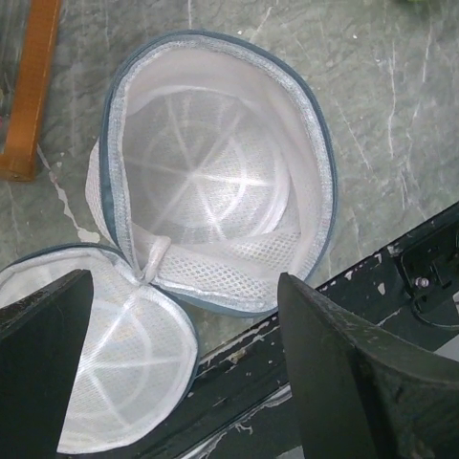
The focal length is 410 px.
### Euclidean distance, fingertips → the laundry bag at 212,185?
8.7 inches

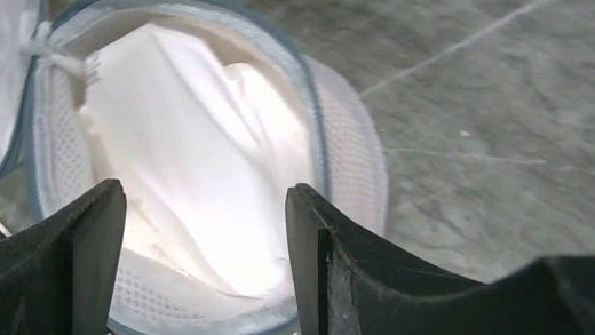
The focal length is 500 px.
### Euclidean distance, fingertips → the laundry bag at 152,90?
4.1 inches

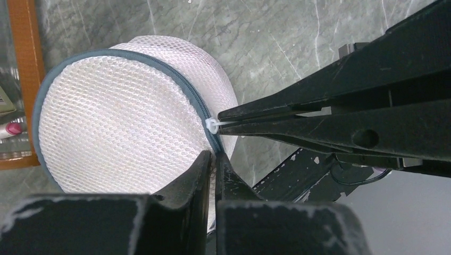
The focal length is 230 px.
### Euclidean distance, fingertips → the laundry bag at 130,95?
2.7 inches

